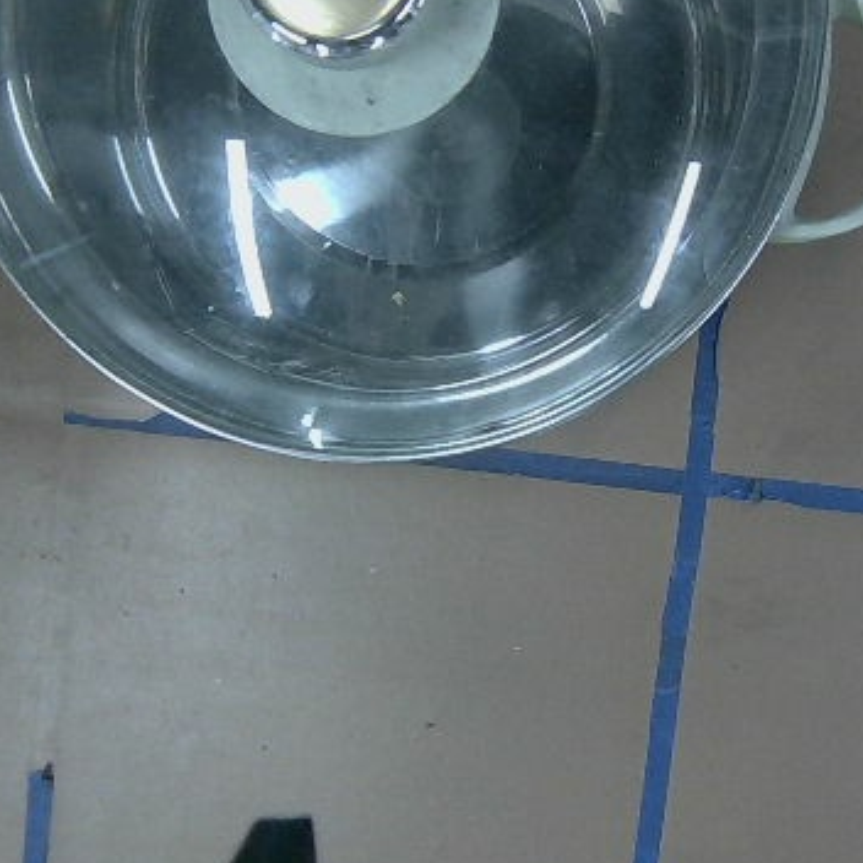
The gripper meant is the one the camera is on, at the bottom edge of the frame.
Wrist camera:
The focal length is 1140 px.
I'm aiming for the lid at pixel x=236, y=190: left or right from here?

Left.

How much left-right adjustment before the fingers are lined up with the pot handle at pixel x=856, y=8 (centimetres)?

6.5 cm right.

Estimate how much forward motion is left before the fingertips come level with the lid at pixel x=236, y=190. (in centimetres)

24.6 cm.

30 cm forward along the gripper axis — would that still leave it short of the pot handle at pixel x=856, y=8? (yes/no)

No.

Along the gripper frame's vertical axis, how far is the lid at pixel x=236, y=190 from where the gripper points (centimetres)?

11.2 cm up.

